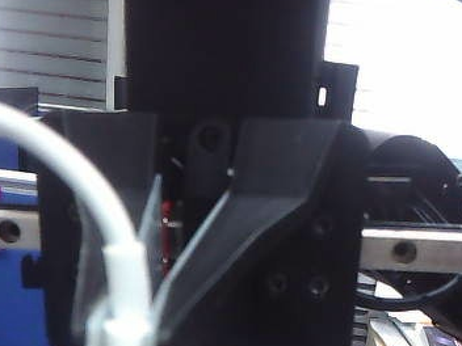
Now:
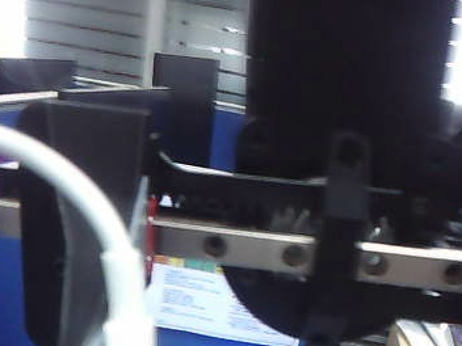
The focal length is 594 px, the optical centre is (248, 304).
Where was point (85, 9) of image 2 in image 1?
[45, 36]
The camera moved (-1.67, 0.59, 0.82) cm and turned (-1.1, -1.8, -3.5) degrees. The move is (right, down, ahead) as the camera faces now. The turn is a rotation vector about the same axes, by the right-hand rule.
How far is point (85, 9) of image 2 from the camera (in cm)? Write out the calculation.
Match in image 1: (45, 36)
Lens distortion: small
Without the rotation = (45, 36) rotated by (1.1, 1.8, 3.5) degrees = (81, 13)
Parallax in x = 81 − 85 = -4 px, too small to triangulate
Depth by eye ≈ 172.0 cm
